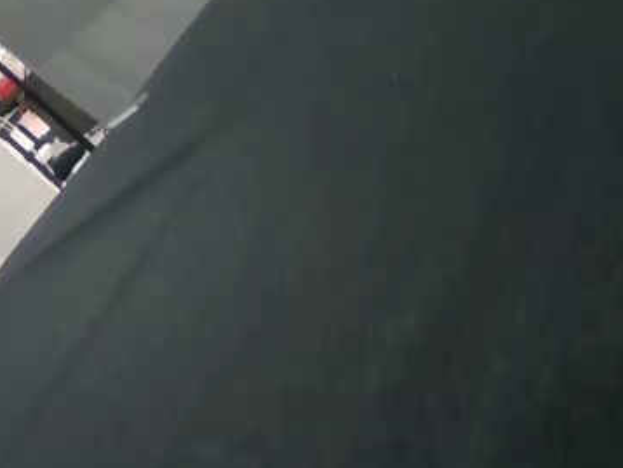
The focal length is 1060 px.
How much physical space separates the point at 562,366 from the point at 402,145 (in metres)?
0.13

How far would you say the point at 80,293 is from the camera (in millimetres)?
465

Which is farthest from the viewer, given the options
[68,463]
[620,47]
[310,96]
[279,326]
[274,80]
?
[274,80]

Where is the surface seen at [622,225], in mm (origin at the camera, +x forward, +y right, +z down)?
(194, 55, -2)

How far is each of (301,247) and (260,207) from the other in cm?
5.9

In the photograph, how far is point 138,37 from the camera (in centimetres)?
200.2

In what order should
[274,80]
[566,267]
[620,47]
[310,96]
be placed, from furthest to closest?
1. [274,80]
2. [310,96]
3. [620,47]
4. [566,267]

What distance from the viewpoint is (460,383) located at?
195mm

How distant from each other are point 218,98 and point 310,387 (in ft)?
1.11

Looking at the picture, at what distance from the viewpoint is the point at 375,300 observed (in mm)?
245

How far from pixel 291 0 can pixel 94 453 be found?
0.35 meters

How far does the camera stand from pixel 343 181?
1.042 feet

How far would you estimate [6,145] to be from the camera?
265.4 centimetres

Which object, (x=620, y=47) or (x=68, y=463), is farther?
(x=68, y=463)

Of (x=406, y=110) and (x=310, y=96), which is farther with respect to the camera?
(x=310, y=96)

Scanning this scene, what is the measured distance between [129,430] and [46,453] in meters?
0.06

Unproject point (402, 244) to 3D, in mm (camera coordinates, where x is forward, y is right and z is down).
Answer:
(255, 22, 2)

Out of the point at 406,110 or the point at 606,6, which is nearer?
the point at 606,6

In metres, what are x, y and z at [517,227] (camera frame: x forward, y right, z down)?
(0.221, 0.042, -0.002)

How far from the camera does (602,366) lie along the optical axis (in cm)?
17.0

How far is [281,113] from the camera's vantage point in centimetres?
43.2

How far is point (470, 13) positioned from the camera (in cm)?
34.5
